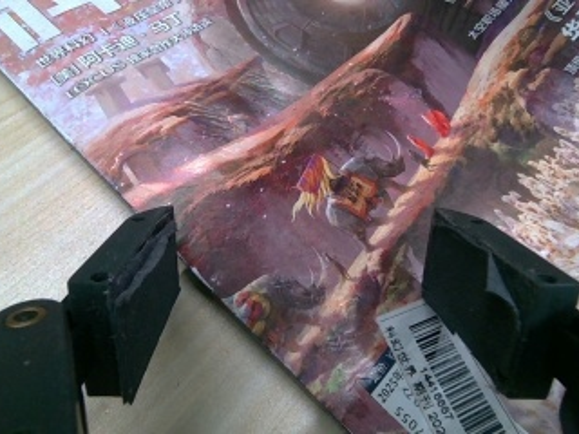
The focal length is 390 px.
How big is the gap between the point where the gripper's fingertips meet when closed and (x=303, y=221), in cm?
0.6

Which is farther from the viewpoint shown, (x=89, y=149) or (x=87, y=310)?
(x=89, y=149)

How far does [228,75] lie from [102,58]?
0.04 m

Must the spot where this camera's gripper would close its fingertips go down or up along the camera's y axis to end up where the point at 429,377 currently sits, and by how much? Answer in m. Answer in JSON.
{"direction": "down", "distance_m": 0.032}

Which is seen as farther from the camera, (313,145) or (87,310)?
(313,145)

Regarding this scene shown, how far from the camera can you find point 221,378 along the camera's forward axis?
0.10 meters

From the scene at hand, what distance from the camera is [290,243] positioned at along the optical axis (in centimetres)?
10.6

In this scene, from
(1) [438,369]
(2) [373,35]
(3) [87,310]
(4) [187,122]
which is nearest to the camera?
(3) [87,310]

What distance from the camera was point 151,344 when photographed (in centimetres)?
7.2

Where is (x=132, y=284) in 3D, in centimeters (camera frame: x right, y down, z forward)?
(-2.7, 1.2, 6.6)

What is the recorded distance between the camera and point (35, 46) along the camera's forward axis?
13.2 centimetres

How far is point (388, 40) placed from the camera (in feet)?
0.49

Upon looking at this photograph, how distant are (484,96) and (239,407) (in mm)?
129

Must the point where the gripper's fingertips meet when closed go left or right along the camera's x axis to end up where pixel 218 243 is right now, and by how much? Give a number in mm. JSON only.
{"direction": "left", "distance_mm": 23}

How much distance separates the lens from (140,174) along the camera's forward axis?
111mm

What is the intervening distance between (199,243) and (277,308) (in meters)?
0.03

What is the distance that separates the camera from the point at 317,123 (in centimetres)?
12.8

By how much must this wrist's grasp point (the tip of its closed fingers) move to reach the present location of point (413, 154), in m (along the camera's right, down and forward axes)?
(0.035, -0.026, 0.014)

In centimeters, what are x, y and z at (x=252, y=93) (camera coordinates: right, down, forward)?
(-1.3, -4.2, 13.1)

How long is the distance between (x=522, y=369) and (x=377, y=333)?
1.36 inches

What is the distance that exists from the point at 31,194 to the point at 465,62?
15.4 cm

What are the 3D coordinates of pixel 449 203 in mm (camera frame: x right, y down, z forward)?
(47, -4, 119)

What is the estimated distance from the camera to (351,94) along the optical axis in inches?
5.33

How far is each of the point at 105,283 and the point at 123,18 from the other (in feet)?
0.40

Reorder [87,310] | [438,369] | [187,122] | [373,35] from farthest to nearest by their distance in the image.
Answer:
1. [373,35]
2. [187,122]
3. [438,369]
4. [87,310]

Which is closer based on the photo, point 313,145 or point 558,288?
point 558,288

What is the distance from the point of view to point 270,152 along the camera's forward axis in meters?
0.12
